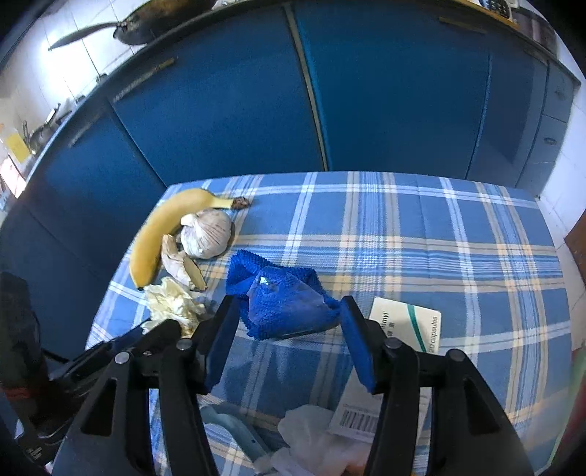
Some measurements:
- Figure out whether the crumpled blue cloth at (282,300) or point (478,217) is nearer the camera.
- The crumpled blue cloth at (282,300).
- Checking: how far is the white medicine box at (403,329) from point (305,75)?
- 40.9 centimeters.
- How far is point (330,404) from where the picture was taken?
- 11.8 centimeters.
